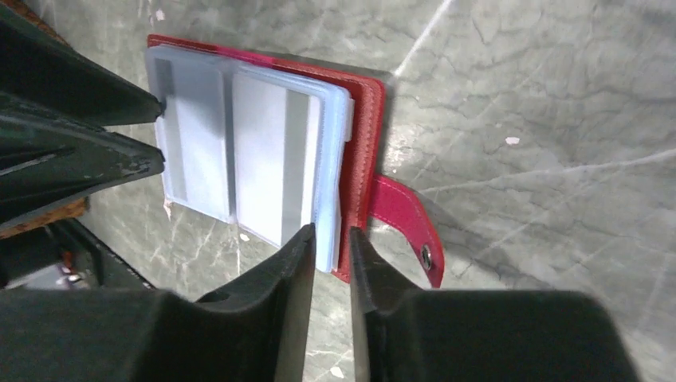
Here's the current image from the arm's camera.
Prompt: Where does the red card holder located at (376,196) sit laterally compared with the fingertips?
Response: Roughly 2.0 cm right for the red card holder located at (376,196).

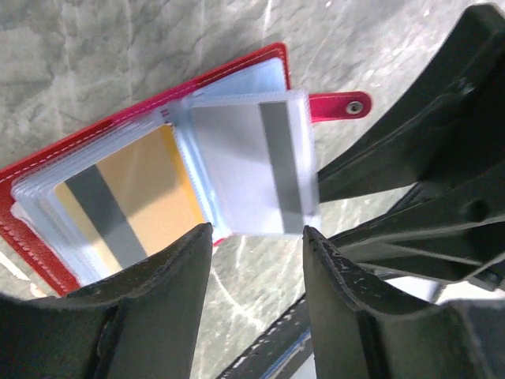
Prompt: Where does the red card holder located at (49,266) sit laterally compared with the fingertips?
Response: Roughly 9.4 cm left for the red card holder located at (49,266).

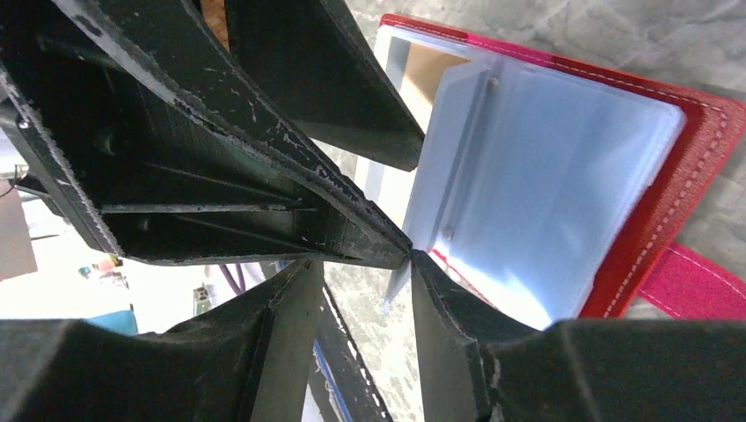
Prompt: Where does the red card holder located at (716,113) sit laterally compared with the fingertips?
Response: Roughly 9.6 cm right for the red card holder located at (716,113).

